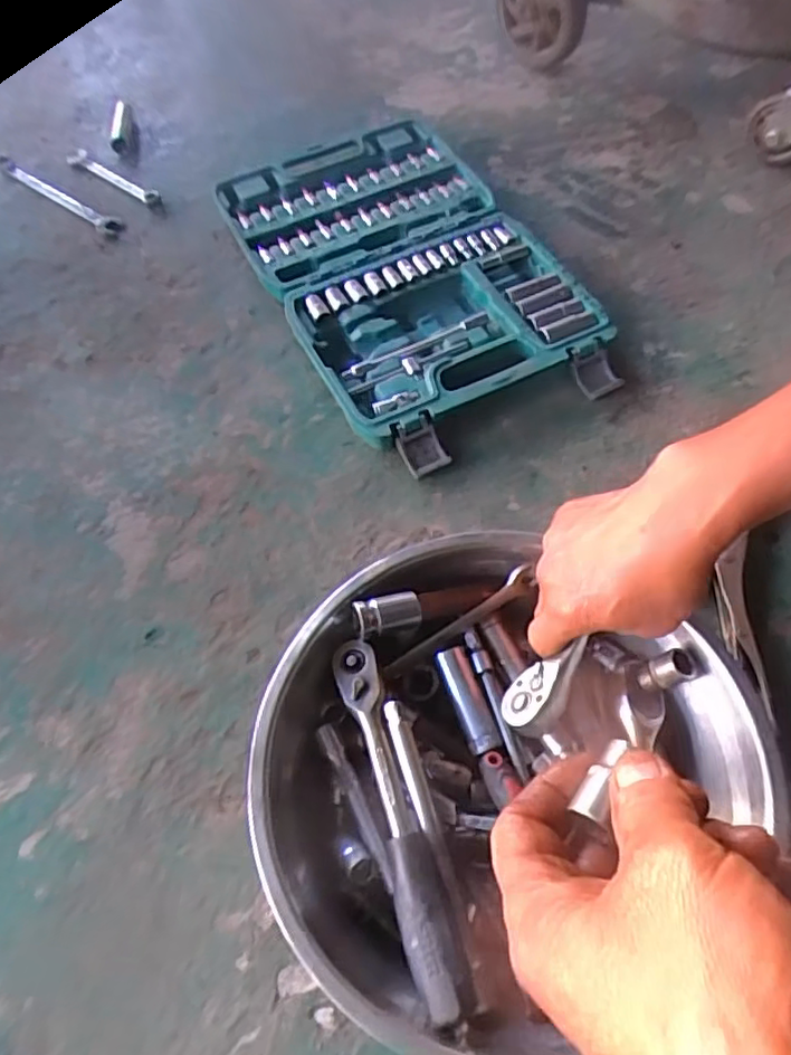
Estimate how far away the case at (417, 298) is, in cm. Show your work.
Opposite edges: (267, 165), (451, 462)
Real span parallel to the image plane: about 32.8 cm
Span in the image = sqrt((451 - 267)^2 + (462 - 165)^2) = 349 px
Focal length: about 690 px
Depth = focal length * real span / span in the image = 690 * 32.8 / 349 = 64.8 cm
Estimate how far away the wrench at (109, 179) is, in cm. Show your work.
Opposite edges: (70, 156), (162, 205)
Real span parallel to the image plane: about 11.2 cm
Span in the image = sqrt((162 - 70)^2 + (205 - 156)^2) = 104 px
Depth = focal length * real span / span in the image = 690 * 11.2 / 104 = 74.3 cm
